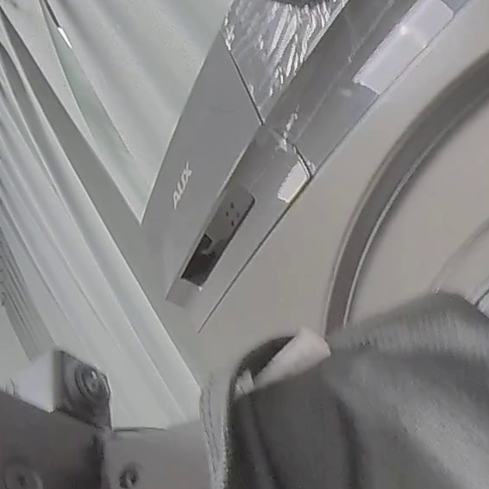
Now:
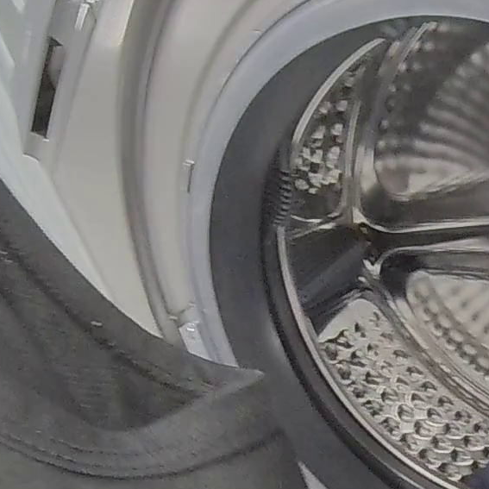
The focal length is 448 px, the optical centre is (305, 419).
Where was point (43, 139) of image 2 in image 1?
[196, 287]
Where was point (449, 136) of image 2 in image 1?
out of view
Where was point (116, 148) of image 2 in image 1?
[322, 313]
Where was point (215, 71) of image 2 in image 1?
[482, 250]
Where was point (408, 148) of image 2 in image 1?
out of view
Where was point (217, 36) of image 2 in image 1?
out of view
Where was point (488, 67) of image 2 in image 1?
out of view
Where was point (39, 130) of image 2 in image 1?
[192, 278]
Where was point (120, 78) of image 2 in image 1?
[343, 242]
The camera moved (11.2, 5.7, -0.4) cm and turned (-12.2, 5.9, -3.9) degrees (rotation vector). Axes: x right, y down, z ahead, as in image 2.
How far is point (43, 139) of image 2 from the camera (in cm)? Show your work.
Same point in image 1: (196, 287)
Lens distortion: too large to triangulate
Estimated depth: about 31.3 cm
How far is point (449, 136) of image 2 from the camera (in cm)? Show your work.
Same point in image 1: out of view, so can't triangulate
Estimated depth: about 38.9 cm
